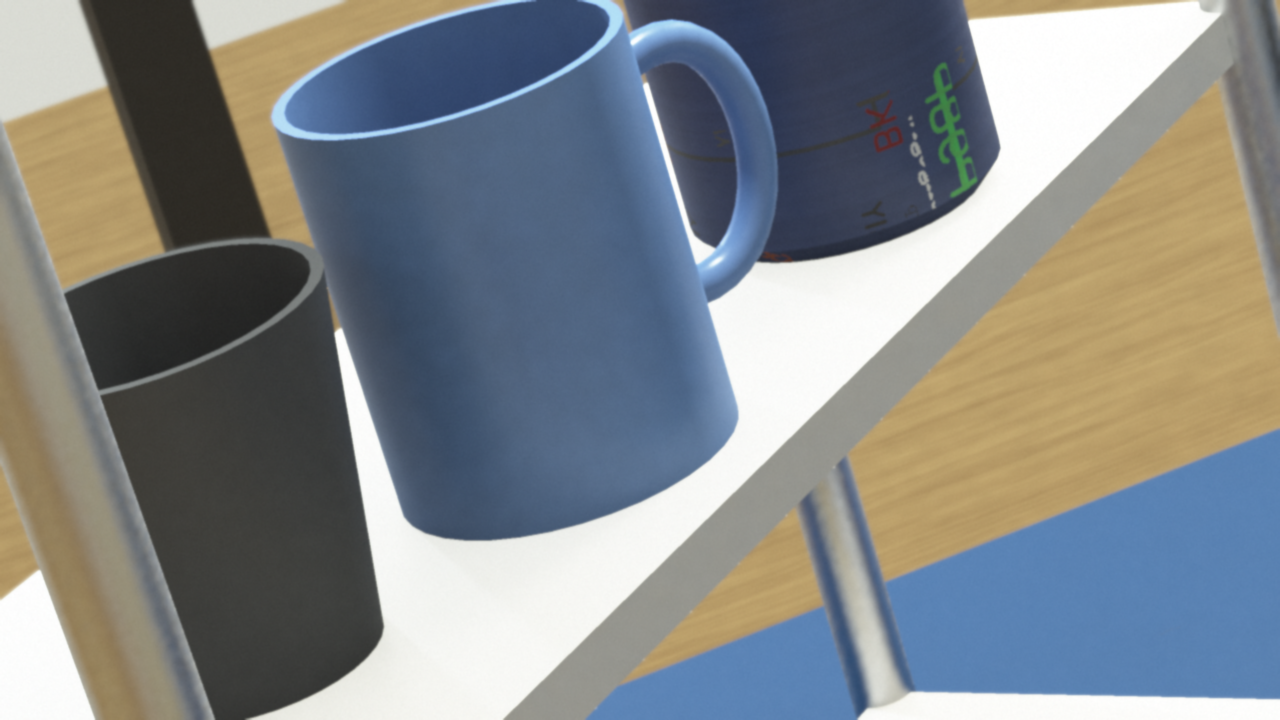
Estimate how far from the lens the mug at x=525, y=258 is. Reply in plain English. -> It's about 93.2cm away.
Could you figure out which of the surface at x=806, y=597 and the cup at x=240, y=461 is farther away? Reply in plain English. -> Farther: the surface at x=806, y=597
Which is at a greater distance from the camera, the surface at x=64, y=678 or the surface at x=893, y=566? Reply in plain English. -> I'd go with the surface at x=893, y=566.
